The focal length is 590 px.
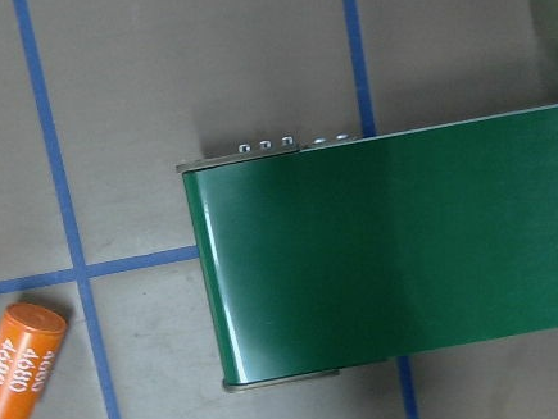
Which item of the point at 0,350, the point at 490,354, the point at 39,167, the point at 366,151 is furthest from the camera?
the point at 490,354

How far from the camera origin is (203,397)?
474mm

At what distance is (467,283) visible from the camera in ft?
1.31

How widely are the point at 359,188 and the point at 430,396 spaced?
20.4cm

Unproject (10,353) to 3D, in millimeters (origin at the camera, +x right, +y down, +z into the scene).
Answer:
(-192, 103, 418)

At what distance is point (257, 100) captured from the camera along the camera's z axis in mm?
451

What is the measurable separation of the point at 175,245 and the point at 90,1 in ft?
0.62

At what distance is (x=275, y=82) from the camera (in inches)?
17.75

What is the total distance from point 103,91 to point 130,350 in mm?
203

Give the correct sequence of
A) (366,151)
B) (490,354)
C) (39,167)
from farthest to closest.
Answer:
(490,354), (39,167), (366,151)

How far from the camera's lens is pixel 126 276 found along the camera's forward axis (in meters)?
0.46

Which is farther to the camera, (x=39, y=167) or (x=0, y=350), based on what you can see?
(x=39, y=167)

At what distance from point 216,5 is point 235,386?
0.28 meters

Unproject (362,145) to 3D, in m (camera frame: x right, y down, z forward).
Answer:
(0.054, -0.041, 0.385)

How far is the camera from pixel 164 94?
448 mm

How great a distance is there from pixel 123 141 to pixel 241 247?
0.14m

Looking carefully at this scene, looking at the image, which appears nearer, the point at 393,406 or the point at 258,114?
the point at 258,114

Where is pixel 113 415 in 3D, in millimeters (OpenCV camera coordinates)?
(-134, 168, 473)

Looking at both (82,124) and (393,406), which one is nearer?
(82,124)

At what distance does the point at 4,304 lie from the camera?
45.9cm

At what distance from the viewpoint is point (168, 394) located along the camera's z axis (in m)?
0.47

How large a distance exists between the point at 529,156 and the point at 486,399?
212 mm

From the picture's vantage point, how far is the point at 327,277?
0.39 m
